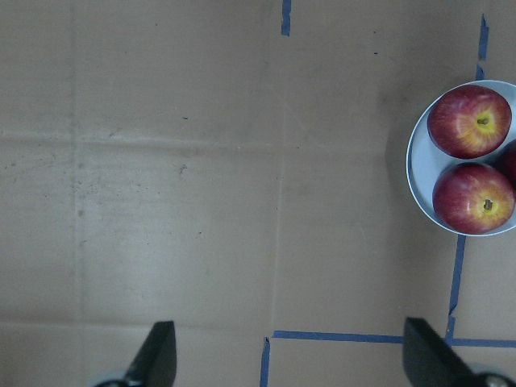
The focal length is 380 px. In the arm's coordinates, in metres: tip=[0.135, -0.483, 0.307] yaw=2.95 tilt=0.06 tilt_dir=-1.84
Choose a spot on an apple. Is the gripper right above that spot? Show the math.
Apple: pixel (470, 118)
Going straight down, the gripper lands at: (269, 226)
Offset right in the picture: about 0.206 m
Offset up in the picture: about 0.118 m
Picture right, in the arm's axes = (cos(yaw), sin(yaw)) = (cos(2.95), sin(2.95)) = (-0.982, 0.190)
Picture up, in the arm's axes = (-sin(yaw), cos(yaw)) = (-0.190, -0.982)
Move = offset right * picture right + offset up * picture up = 0.206 * (-0.982, 0.190) + 0.118 * (-0.190, -0.982) = (-0.225, -0.077) m
Target = tip + move = (0.135, -0.483) + (-0.225, -0.077) = (-0.090, -0.560) m
Distance to move = sqrt((-0.225)^2 + (-0.077)^2) = 0.238 m
Lined up (within 0.02 m)? 0.238 >= 0.02, so no
